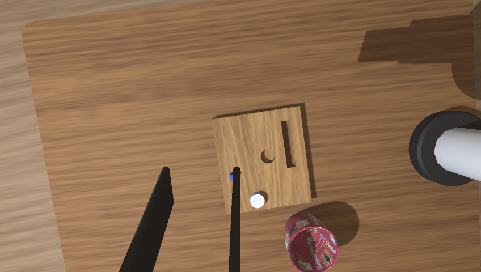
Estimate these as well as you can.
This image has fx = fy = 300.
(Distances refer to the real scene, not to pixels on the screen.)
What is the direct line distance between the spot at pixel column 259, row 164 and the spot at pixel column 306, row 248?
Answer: 122 millimetres
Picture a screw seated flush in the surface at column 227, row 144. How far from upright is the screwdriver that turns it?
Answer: 0°
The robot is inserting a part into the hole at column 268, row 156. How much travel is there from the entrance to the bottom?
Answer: 10 millimetres
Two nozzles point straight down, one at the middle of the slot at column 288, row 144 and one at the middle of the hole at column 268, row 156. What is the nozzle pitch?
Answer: 28 millimetres
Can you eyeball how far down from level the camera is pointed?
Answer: 84°
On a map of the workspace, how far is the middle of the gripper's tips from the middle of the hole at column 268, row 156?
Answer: 58 millimetres
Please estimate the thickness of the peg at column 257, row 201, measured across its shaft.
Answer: 17 millimetres
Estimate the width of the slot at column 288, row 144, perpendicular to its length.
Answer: 10 millimetres
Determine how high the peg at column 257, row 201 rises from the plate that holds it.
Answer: 9 millimetres
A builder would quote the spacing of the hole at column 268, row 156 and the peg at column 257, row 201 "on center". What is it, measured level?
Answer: 53 millimetres
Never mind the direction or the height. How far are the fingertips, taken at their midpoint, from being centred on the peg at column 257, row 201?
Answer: 87 millimetres
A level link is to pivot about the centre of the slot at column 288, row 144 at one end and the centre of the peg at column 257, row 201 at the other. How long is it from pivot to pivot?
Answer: 76 millimetres
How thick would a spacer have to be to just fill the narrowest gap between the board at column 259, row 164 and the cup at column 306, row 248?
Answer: 13 millimetres
